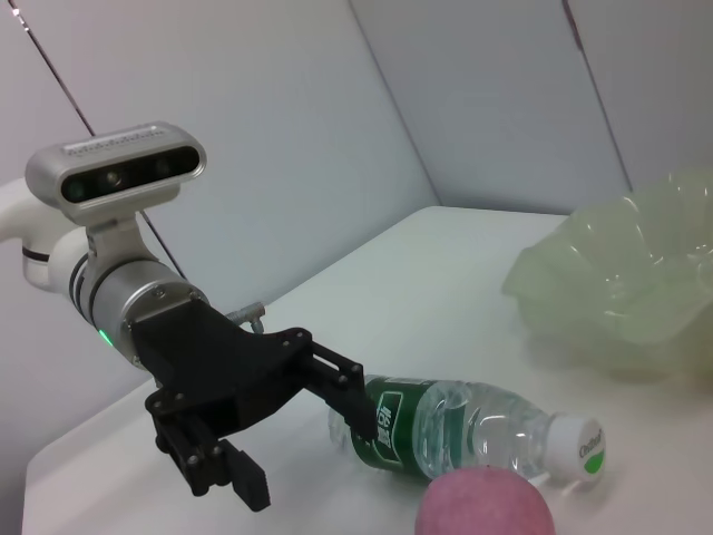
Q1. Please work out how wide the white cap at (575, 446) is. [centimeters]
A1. I'd estimate 2.9 centimeters.

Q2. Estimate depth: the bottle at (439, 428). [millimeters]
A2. 381 millimeters.

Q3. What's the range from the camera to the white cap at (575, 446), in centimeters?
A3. I'd say 33.5 centimeters.

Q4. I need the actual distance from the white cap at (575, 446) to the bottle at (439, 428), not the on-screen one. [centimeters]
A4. Around 7.7 centimeters.

